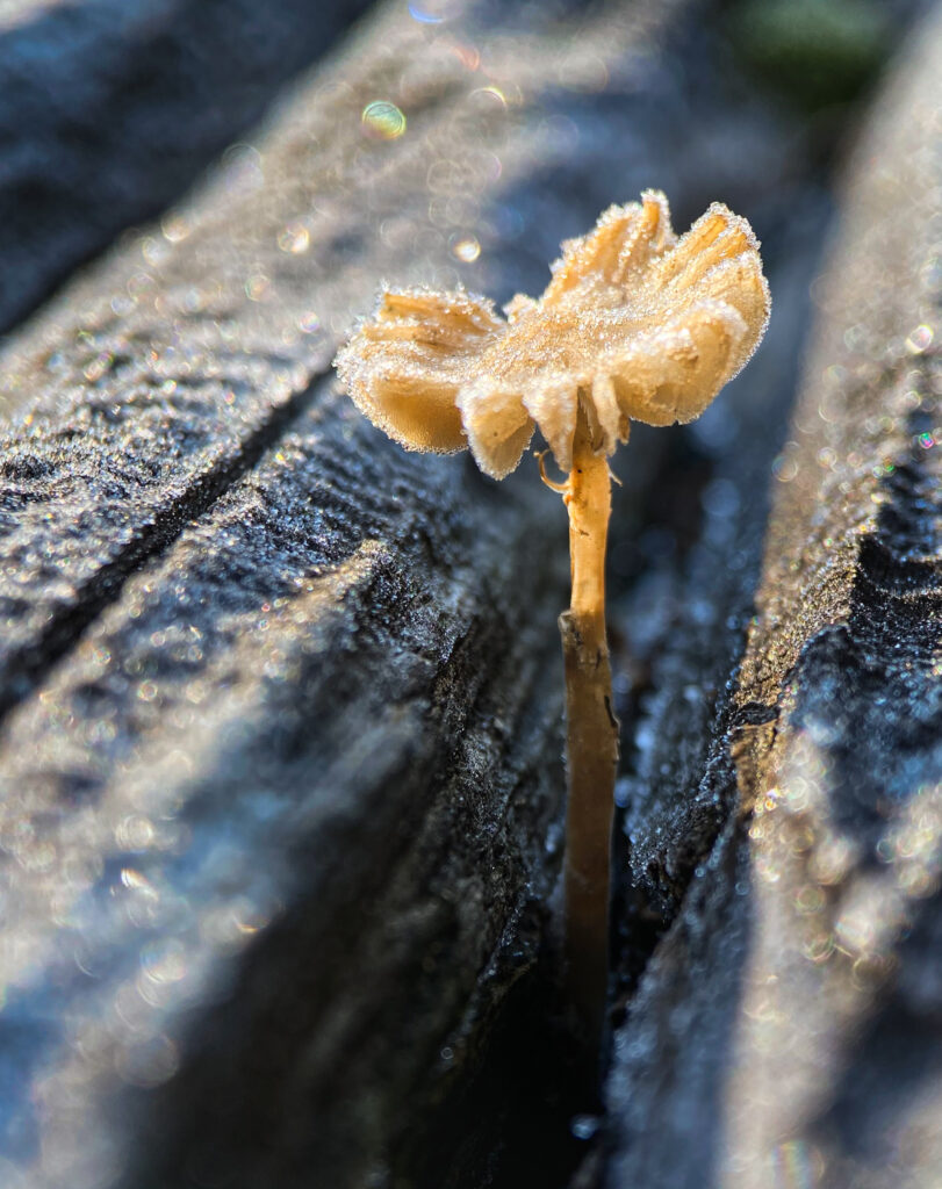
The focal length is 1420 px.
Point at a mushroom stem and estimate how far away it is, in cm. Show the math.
Pixel: (588, 733)
Edges: (583, 409), (592, 1037)
Size in the image = sqrt((592 - 583)**2 + (1037 - 409)**2) = 628 px
True size ~ 3.0 cm
Depth = focal length * true size / size in the image = 1420 * 3.0 / 628 = 6.8 cm
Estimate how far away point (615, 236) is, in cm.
7.3
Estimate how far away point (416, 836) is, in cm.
6.3
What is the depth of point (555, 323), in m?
0.066
